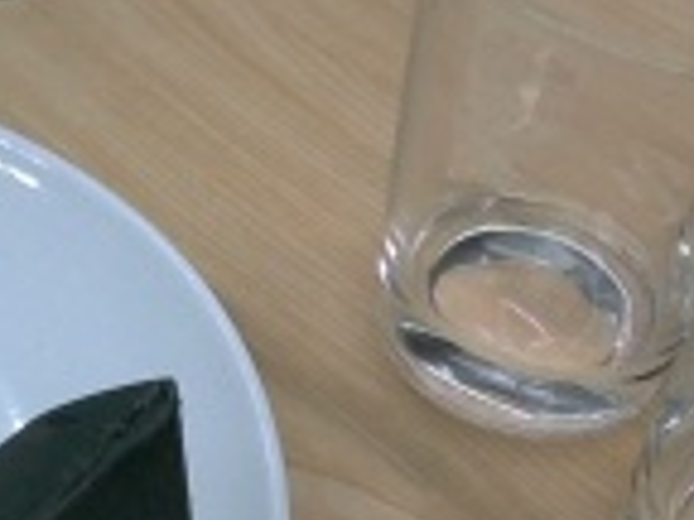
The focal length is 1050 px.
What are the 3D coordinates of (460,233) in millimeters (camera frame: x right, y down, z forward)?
(20, -5, 183)

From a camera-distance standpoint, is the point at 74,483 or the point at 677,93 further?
the point at 677,93

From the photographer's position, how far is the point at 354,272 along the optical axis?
9.09 inches

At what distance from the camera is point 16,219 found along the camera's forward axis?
0.199 metres

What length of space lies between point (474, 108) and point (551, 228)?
2.3 cm

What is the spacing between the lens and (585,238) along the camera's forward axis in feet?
0.556

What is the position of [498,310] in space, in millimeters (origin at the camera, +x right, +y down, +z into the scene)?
(28, 9, 188)

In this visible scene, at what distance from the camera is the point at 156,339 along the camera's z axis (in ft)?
0.593

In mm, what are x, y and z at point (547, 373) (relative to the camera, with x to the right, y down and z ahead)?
(38, 21, 192)

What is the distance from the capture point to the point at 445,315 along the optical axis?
19.6cm

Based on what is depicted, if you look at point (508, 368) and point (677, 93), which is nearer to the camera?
point (677, 93)

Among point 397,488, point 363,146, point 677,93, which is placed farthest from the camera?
point 363,146

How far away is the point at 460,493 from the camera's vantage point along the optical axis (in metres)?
0.188

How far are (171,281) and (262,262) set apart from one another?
4.5 centimetres

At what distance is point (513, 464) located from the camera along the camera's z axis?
7.69 inches

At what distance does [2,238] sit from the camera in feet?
0.651

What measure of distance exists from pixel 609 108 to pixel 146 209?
0.381 ft

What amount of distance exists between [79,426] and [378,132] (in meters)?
0.194

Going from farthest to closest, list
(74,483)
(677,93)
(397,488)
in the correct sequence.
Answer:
(397,488)
(677,93)
(74,483)

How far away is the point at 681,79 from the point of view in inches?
5.75

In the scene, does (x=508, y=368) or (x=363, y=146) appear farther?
(x=363, y=146)

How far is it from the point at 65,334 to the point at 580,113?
0.309 ft

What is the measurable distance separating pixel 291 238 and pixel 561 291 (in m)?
0.075
